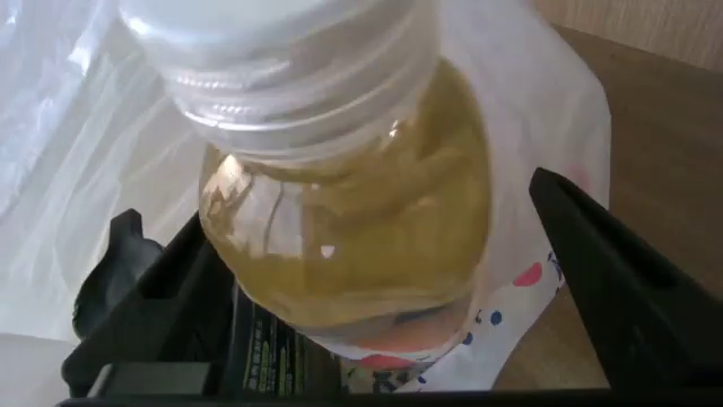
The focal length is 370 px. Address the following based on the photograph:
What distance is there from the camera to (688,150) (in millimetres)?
214

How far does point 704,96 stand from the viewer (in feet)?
0.75

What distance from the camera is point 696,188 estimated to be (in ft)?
0.66

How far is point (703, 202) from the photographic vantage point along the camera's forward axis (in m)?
0.19

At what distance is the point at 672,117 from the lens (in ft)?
0.76

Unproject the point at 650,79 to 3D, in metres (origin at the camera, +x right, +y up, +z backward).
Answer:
(0.197, 0.083, -0.249)

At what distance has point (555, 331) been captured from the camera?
0.583ft

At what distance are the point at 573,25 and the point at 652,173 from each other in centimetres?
13.3

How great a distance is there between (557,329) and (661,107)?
16.9 centimetres

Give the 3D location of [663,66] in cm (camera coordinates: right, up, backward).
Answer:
(19.9, 8.9, -24.0)

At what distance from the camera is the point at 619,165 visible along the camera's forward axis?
222 millimetres

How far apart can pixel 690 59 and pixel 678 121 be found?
0.04 metres

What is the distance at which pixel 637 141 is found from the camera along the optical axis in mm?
229

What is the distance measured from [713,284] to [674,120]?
0.11 metres

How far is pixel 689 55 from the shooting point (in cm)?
22.5

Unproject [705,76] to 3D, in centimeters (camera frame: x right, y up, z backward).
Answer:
(21.0, 7.6, -22.3)
